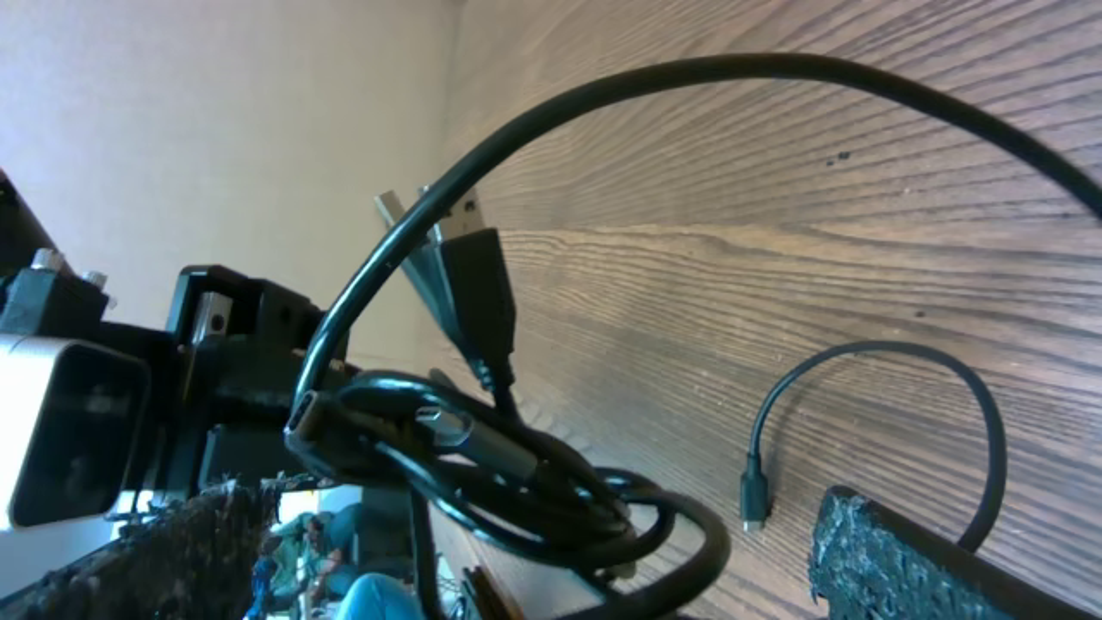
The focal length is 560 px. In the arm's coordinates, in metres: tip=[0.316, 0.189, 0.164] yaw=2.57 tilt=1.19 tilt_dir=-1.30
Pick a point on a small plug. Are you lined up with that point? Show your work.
Small plug: at (755, 483)
Going straight down, the gripper lands at: (1040, 483)
Gap right in the picture ≈ -0.112 m
Gap up in the picture ≈ -0.007 m
Picture right, in the arm's axes = (cos(yaw), sin(yaw)) = (cos(2.57), sin(2.57)) = (-0.841, 0.541)
Picture up, in the arm's axes = (-sin(yaw), cos(yaw)) = (-0.541, -0.841)
Move = gap right * picture right + gap up * picture up = -0.112 * (-0.841, 0.541) + (-0.007) * (-0.541, -0.841) = (0.098, -0.055) m
Target = tip + move = (0.316, 0.189) + (0.098, -0.055) = (0.414, 0.134) m
Length of the move = sqrt(0.098^2 + (-0.055)^2) = 0.112 m
Lined up (within 0.02 m)? 0.112 >= 0.02, so no
